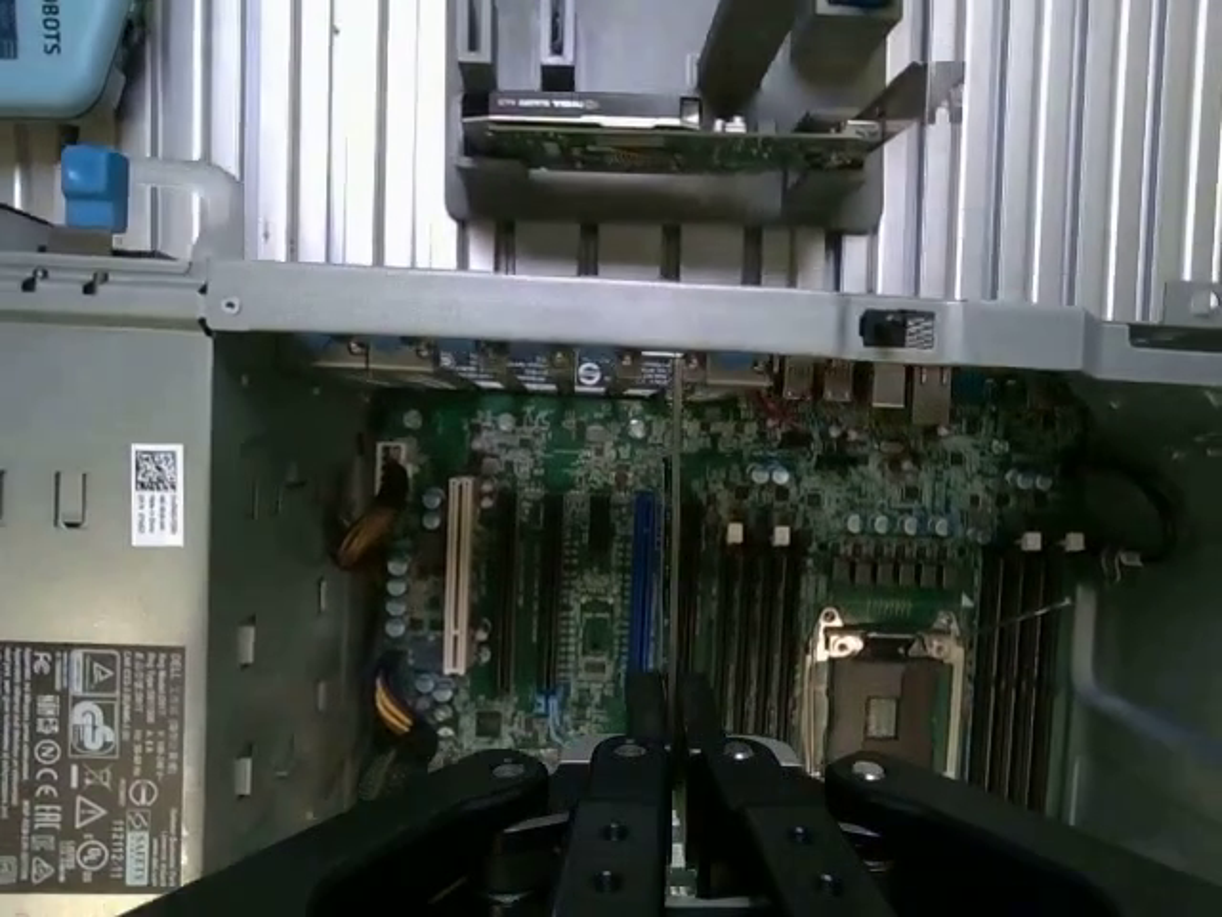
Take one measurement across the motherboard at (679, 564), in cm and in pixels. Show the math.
Real size ≈ 27.2 cm
Opposite edges: (386, 561), (980, 569)
Size in pixels = √((980 - 386)² + (569 - 561)²) = 594 px
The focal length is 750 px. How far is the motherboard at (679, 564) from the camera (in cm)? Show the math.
Distance from the camera = focal length · real size / size in pixels = 750 · 27.2 / 594 = 34.3 cm
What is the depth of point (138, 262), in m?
0.185
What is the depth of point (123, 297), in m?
0.182
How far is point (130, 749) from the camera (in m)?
0.189
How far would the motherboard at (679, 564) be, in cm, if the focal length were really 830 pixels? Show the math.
Distance from the camera = focal length · real size / size in pixels = 830 · 27.2 / 594 = 38.0 cm
